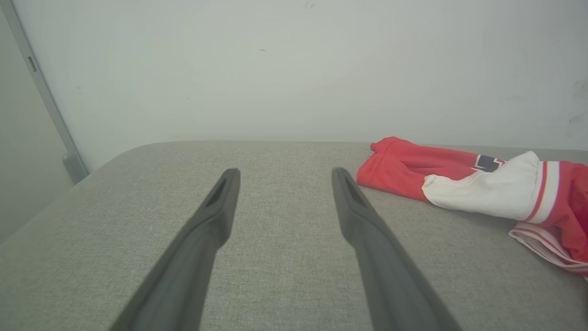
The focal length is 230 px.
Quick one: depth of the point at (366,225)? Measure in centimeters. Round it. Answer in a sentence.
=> From where the picture was taken, the point at (366,225) is about 7 cm away.
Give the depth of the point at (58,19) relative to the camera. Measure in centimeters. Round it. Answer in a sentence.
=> The camera sees the point at (58,19) at a depth of 53 cm.
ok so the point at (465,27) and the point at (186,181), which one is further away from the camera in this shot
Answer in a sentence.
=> Of the point at (465,27) and the point at (186,181), the more remote from the camera is the point at (465,27).
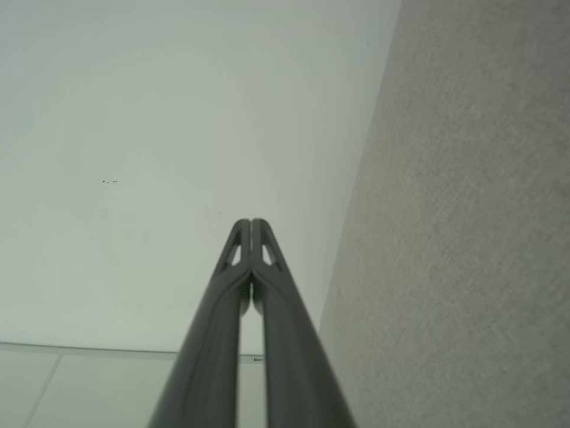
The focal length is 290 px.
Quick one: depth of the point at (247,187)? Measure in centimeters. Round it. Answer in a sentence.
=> From where the picture was taken, the point at (247,187) is about 55 cm away.
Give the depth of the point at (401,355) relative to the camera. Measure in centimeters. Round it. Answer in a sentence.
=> The camera sees the point at (401,355) at a depth of 26 cm.
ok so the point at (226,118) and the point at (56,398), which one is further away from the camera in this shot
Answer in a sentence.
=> Of the point at (226,118) and the point at (56,398), the more remote from the camera is the point at (56,398).
